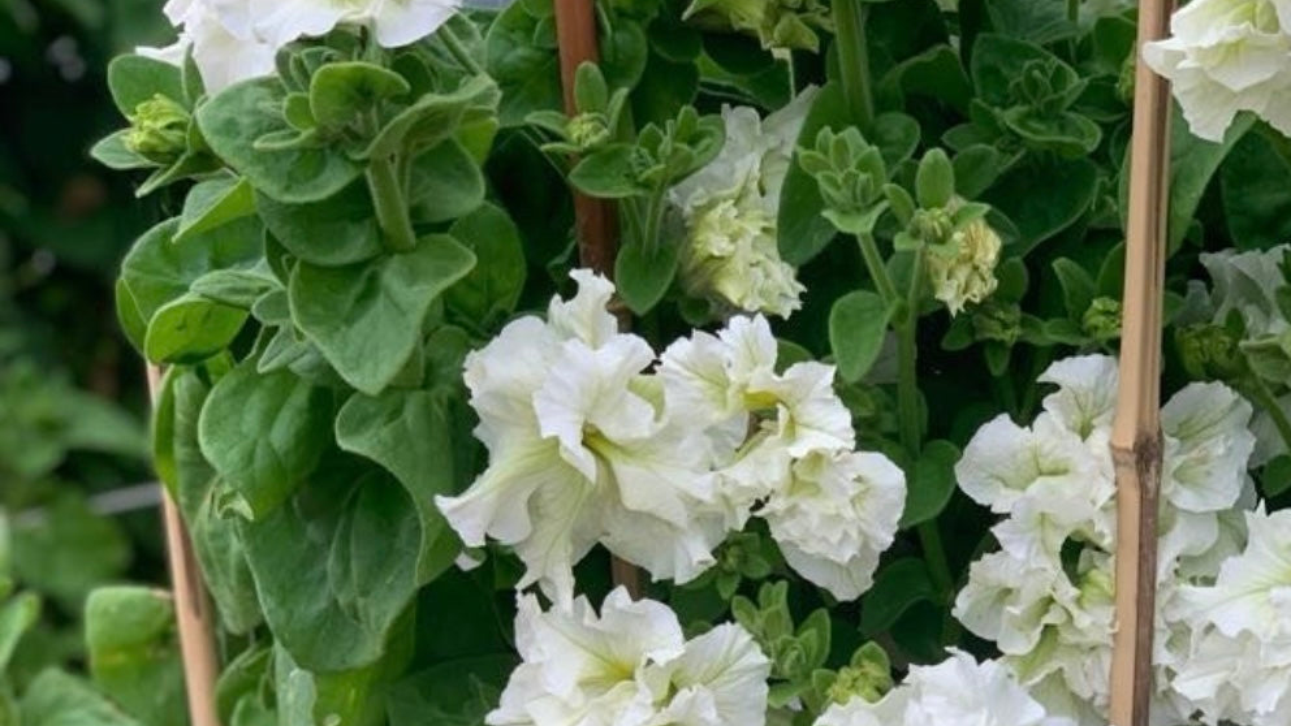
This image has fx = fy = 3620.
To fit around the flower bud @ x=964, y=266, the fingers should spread 2 cm.
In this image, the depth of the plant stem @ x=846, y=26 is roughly 109 cm.
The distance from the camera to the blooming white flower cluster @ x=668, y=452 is 106 cm.
